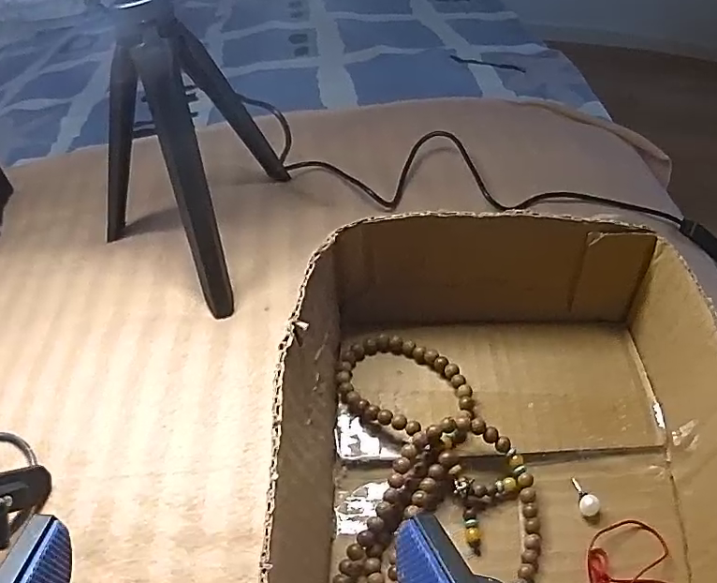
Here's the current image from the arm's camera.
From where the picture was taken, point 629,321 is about 0.278 m away.
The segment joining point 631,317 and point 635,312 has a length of 0.005 m.
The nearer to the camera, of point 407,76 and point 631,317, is point 631,317.
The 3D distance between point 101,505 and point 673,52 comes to 1.877 m.
